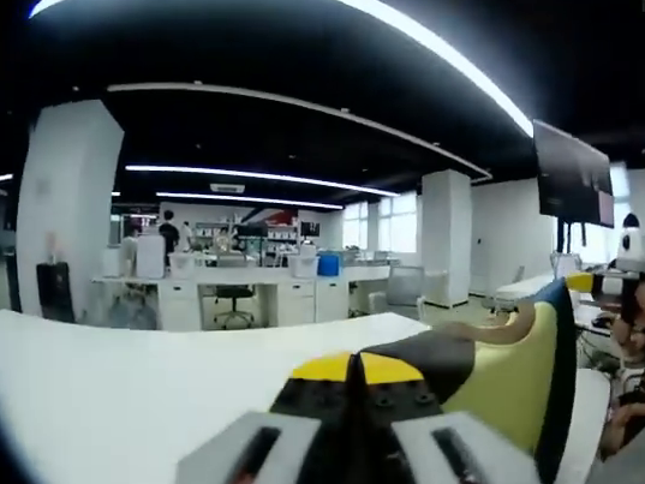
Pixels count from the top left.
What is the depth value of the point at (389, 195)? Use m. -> approximately 5.679 metres
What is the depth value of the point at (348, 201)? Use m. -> approximately 5.924 metres
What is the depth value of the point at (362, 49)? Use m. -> approximately 1.780 metres
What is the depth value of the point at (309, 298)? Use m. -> approximately 2.586 metres
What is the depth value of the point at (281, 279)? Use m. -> approximately 2.602 metres
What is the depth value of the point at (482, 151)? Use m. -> approximately 3.508 metres
